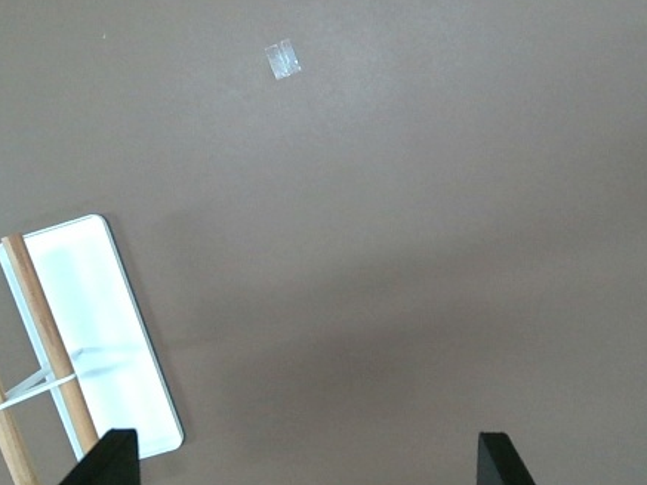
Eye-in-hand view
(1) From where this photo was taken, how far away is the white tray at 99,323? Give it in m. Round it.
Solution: It's 0.56 m away.
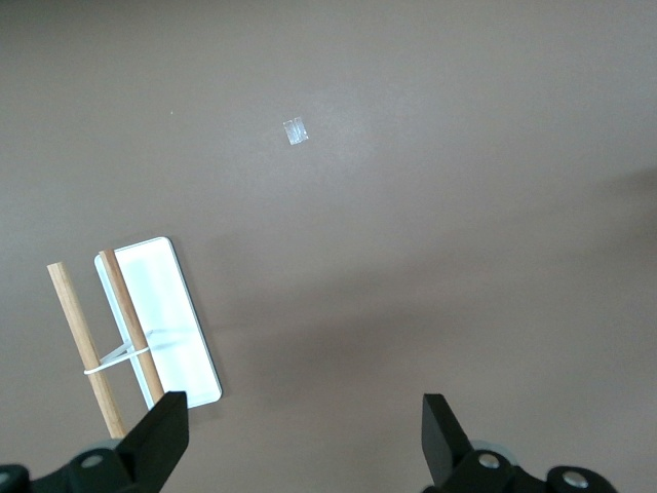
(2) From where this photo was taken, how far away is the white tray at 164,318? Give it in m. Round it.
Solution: It's 0.55 m away.
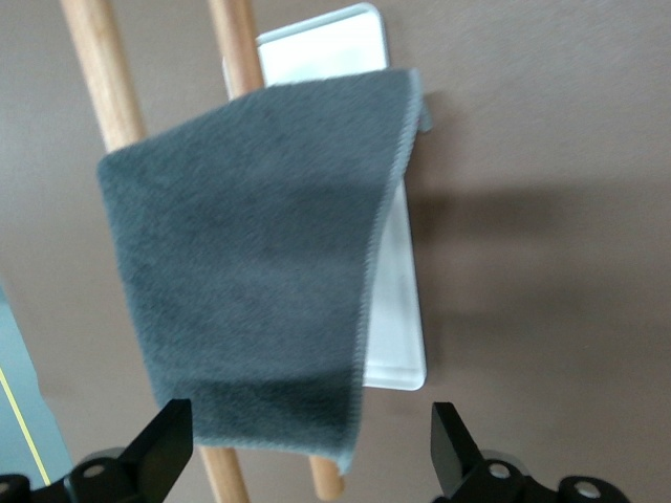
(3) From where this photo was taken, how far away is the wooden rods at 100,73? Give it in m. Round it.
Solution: It's 0.14 m away.
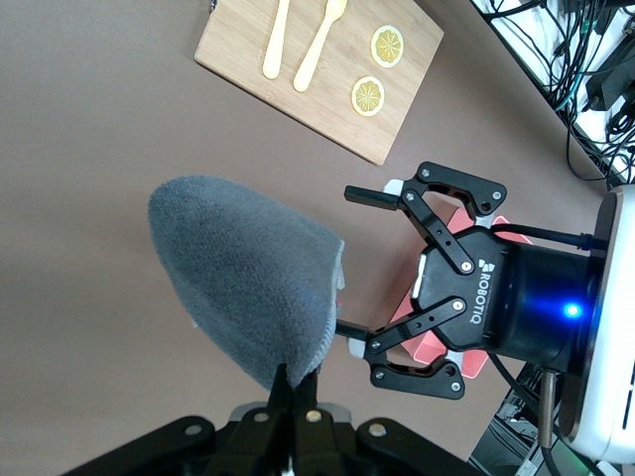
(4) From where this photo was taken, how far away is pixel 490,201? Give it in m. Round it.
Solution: It's 0.25 m away.
